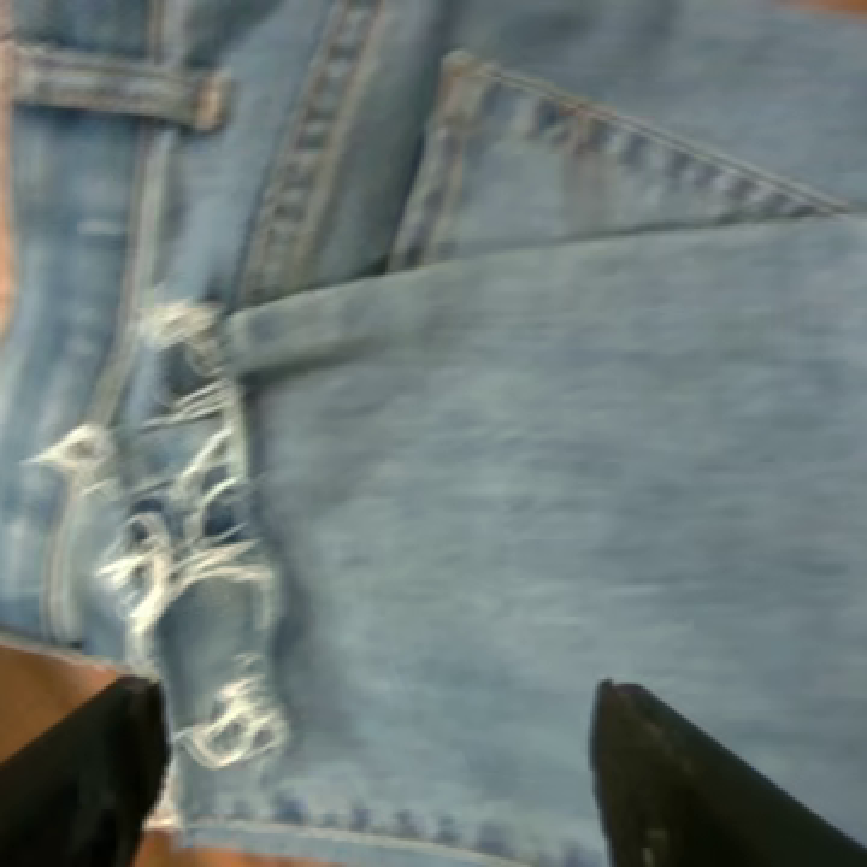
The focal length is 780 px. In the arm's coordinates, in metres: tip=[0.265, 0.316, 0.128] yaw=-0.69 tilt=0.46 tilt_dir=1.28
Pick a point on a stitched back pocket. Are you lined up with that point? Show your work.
Stitched back pocket: pixel (547, 169)
Where the gripper would land: (469, 543)
Gap right in the picture ≈ 0.021 m
Gap up in the picture ≈ 0.110 m
Picture right, in the arm's axes = (cos(yaw), sin(yaw)) = (cos(-0.69), sin(-0.69)) = (0.771, -0.637)
Picture up, in the arm's axes = (-sin(yaw), cos(yaw)) = (0.637, 0.771)
Move = gap right · picture right + gap up · picture up = 0.021 · (0.771, -0.637) + 0.110 · (0.637, 0.771) = (0.086, 0.071) m
Goal = tip + move = (0.265, 0.316) + (0.086, 0.071) = (0.351, 0.387) m
Distance to move = √(0.086² + 0.071²) = 0.112 m
Lined up (within 0.02 m)? 0.112 ≥ 0.02, so no
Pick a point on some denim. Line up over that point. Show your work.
Denim: pixel (574, 352)
Where the gripper would land: (469, 543)
Gap right in the picture ≈ 0.030 m
Gap up in the picture ≈ 0.057 m
Picture right, in the arm's axes = (cos(yaw), sin(yaw)) = (cos(-0.69), sin(-0.69)) = (0.771, -0.637)
Picture up, in the arm's axes = (-sin(yaw), cos(yaw)) = (0.637, 0.771)
Move = gap right · picture right + gap up · picture up = 0.030 · (0.771, -0.637) + 0.057 · (0.637, 0.771) = (0.059, 0.025) m
Goal = tip + move = (0.265, 0.316) + (0.059, 0.025) = (0.324, 0.341) m
Distance to move = √(0.059² + 0.025²) = 0.064 m
Already lined up (within 0.02 m)? 0.064 ≥ 0.02, so no
